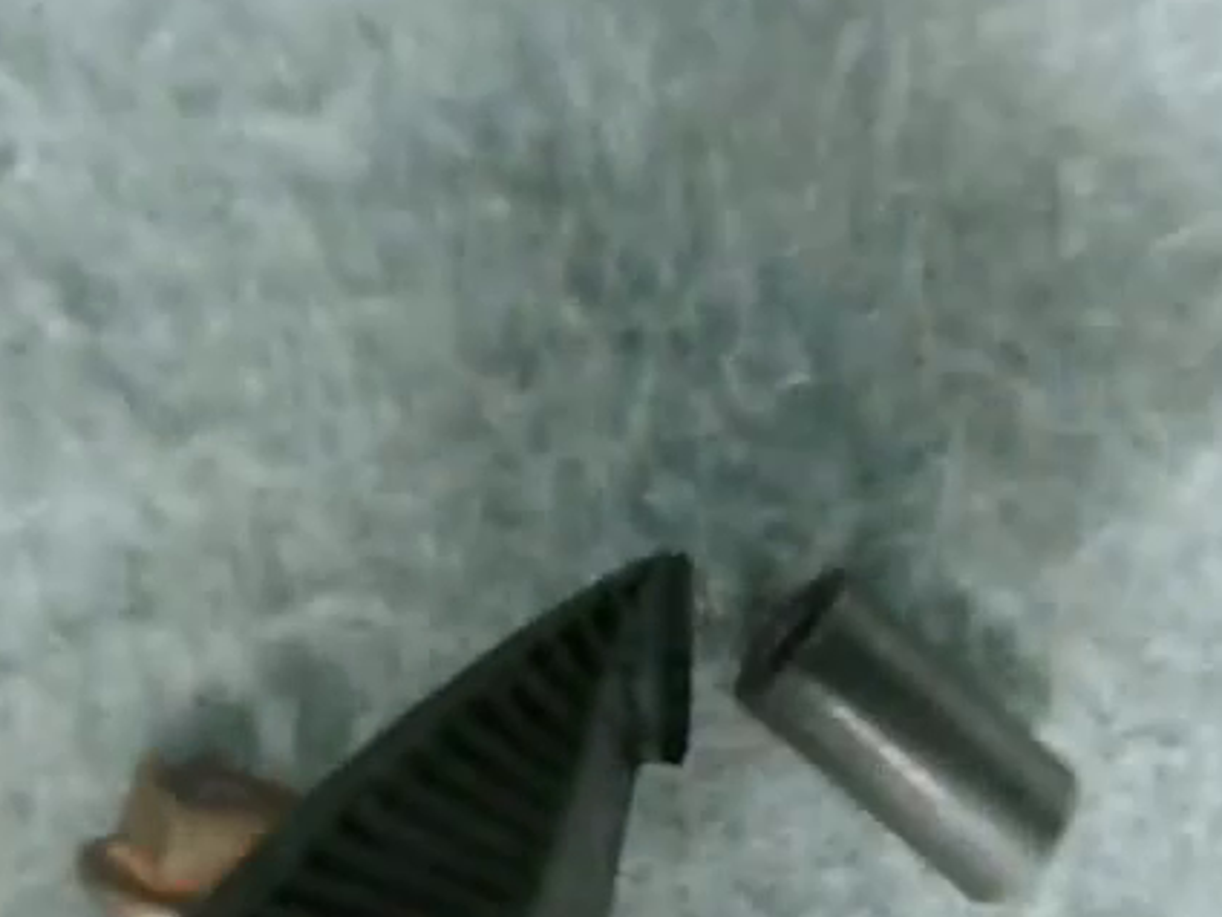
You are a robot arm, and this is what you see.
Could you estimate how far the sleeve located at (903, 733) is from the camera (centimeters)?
12.9 centimeters or so.
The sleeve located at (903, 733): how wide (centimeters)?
Just about 1.7 centimeters.
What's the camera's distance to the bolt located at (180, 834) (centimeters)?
Approximately 11.4 centimeters.
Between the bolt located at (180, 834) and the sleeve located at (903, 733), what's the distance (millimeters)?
approx 66 millimeters
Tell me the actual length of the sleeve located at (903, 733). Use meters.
Maybe 0.037 meters.
